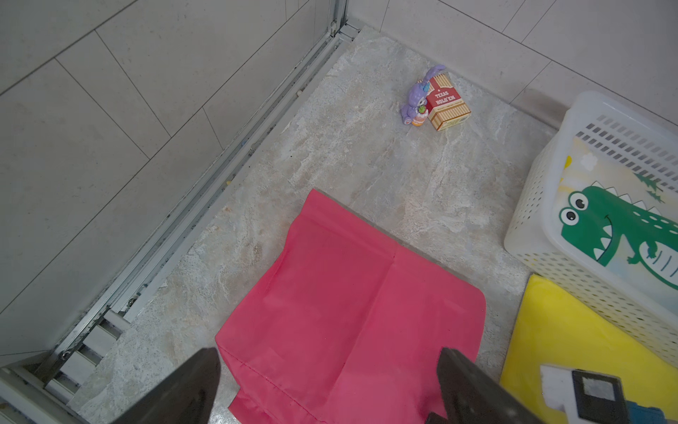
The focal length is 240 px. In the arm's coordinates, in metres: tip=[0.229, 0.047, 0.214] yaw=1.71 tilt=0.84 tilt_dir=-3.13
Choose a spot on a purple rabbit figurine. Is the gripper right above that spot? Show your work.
Purple rabbit figurine: at (413, 111)
Where the gripper would land: (307, 328)
Gap right in the picture: about 0.165 m
Gap up in the picture: about 0.313 m
Picture right, in the arm's axes = (cos(yaw), sin(yaw)) = (cos(1.71), sin(1.71)) = (-0.139, 0.990)
Picture up, in the arm's axes = (-sin(yaw), cos(yaw)) = (-0.990, -0.139)
Move = gap right * picture right + gap up * picture up = 0.165 * (-0.139, 0.990) + 0.313 * (-0.990, -0.139) = (-0.333, 0.120) m
Goal = tip + move = (0.229, 0.047) + (-0.333, 0.120) = (-0.104, 0.167) m
Distance to move = sqrt((-0.333)^2 + 0.120^2) = 0.354 m
Lined up (within 0.02 m)? 0.354 >= 0.02, so no
